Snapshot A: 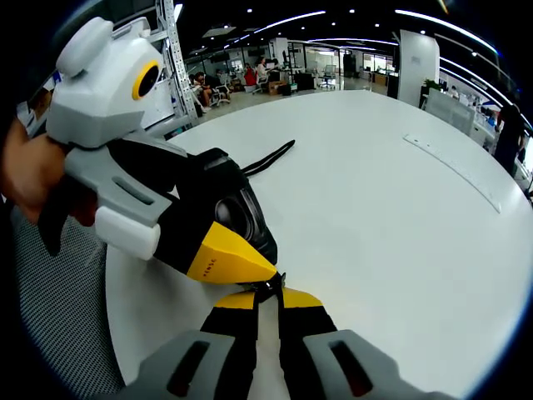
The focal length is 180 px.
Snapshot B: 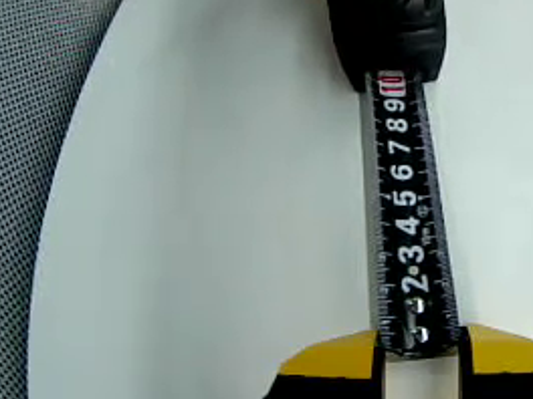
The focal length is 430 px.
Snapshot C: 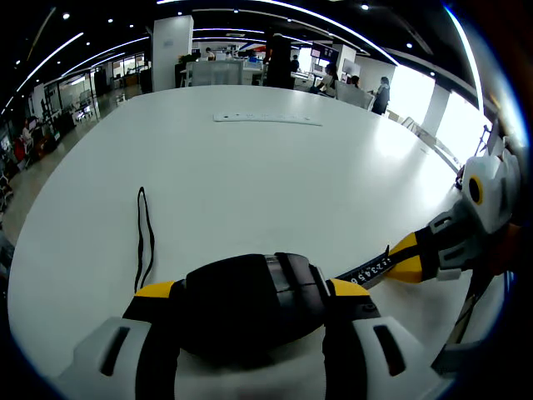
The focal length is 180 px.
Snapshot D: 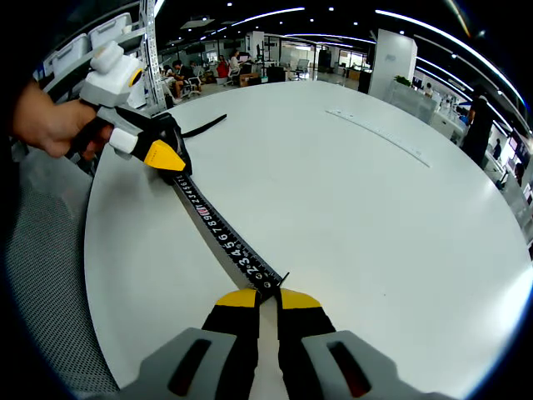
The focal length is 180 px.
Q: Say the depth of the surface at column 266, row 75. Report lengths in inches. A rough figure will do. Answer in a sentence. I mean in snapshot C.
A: Seen from the camera, the surface at column 266, row 75 lies at a depth of 92 inches.
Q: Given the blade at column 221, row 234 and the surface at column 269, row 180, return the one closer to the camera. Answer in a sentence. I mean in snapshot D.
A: The nearer to the camera, of the blade at column 221, row 234 and the surface at column 269, row 180, is the blade at column 221, row 234.
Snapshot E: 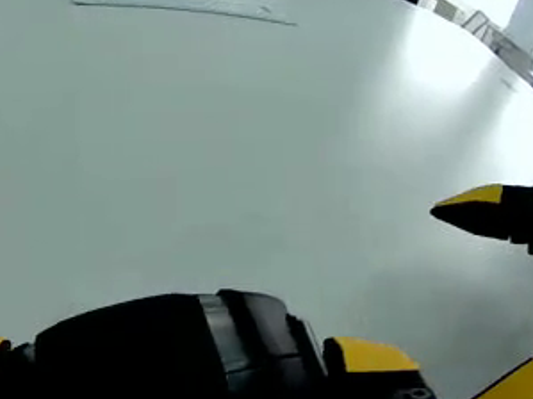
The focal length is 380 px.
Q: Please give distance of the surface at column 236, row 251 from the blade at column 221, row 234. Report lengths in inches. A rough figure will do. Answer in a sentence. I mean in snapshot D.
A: The distance separating the surface at column 236, row 251 and the blade at column 221, row 234 is roughly 1 inch.
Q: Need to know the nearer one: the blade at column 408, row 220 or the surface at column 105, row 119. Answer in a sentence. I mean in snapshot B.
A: Out of the blade at column 408, row 220 and the surface at column 105, row 119, closest to the camera is the blade at column 408, row 220.
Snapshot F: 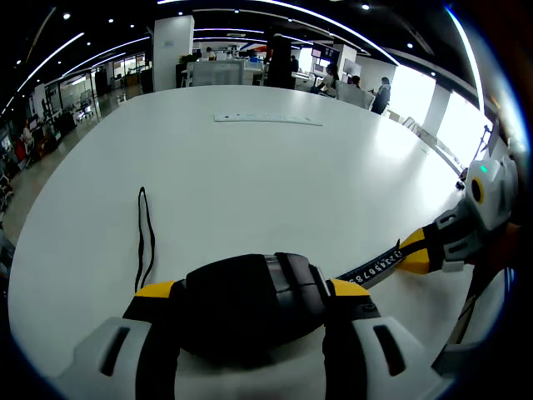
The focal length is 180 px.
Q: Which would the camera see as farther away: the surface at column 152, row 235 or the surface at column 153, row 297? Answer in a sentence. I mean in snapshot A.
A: Given the surface at column 152, row 235 and the surface at column 153, row 297, the farther one from the lens is the surface at column 153, row 297.
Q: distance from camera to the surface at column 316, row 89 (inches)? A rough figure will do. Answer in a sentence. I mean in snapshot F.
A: The camera sees the surface at column 316, row 89 at a depth of 95 inches.
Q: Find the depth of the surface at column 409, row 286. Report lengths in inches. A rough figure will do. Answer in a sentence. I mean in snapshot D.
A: Relative to the camera, the surface at column 409, row 286 sits at a depth of 5 inches.
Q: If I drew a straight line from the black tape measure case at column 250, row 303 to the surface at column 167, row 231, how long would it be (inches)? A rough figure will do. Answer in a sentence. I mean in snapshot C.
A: A string stretched from the black tape measure case at column 250, row 303 to the surface at column 167, row 231 would measure 5 inches.
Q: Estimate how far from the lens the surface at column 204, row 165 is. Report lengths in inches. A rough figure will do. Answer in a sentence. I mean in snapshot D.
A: The camera's distance to the surface at column 204, row 165 comes out to 9 inches.
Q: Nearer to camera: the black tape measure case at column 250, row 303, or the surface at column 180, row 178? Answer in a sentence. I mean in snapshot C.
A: Of the two, the black tape measure case at column 250, row 303 and the surface at column 180, row 178, the one nearest the camera is the black tape measure case at column 250, row 303.
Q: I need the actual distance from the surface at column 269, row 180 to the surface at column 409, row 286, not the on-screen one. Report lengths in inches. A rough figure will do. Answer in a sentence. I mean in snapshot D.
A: Measured point to point, the surface at column 269, row 180 and the surface at column 409, row 286 are 8 inches apart.
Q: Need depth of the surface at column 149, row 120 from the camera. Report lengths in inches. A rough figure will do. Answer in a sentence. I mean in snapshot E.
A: The surface at column 149, row 120 appears at a camera distance of 9 inches.
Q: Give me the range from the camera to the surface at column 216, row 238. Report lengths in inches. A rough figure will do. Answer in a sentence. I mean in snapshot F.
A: Measured from the camera, the surface at column 216, row 238 is 7 inches away.
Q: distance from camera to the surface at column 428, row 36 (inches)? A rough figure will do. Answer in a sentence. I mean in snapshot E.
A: The camera depth at the surface at column 428, row 36 is 34 inches.
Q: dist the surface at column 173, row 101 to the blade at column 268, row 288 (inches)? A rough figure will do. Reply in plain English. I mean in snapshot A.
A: Straight-line distance, the surface at column 173, row 101 to the blade at column 268, row 288: 47 inches.
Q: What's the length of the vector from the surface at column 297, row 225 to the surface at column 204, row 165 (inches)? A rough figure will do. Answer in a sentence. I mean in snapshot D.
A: The estimated distance from the surface at column 204, row 165 to the surface at column 297, row 225 is 6 inches.
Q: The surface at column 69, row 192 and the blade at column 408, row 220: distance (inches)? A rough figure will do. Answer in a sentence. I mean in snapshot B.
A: In the real scene, the surface at column 69, row 192 and the blade at column 408, row 220 are separated by 7 inches, point to point.
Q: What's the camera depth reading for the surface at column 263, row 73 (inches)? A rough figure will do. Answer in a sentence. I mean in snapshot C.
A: The depth of the surface at column 263, row 73 is 95 inches.
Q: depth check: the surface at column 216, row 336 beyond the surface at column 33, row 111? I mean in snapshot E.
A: no
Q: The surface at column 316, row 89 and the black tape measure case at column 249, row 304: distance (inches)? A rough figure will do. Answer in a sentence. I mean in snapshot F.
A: The surface at column 316, row 89 and the black tape measure case at column 249, row 304 are 126 inches apart.
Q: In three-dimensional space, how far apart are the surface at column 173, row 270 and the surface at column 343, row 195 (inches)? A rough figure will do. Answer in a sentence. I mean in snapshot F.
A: The real-world distance between the surface at column 173, row 270 and the surface at column 343, row 195 is approximately 9 inches.
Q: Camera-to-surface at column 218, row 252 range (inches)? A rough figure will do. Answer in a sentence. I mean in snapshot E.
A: The surface at column 218, row 252 appears at a camera distance of 7 inches.
